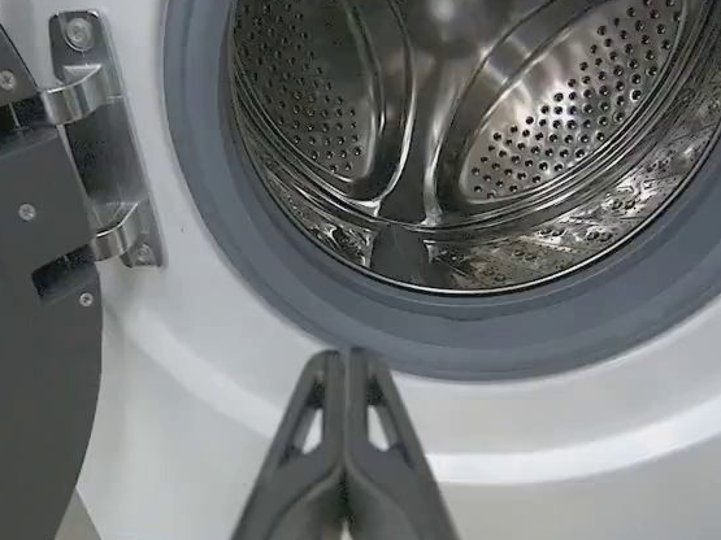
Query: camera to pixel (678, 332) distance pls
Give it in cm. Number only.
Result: 38.4
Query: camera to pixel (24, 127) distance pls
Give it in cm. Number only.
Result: 29.4
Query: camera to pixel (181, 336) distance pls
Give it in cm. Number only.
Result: 41.3
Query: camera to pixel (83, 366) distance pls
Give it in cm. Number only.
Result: 33.8
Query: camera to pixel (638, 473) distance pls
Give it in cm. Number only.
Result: 41.9
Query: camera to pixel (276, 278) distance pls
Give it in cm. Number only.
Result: 38.5
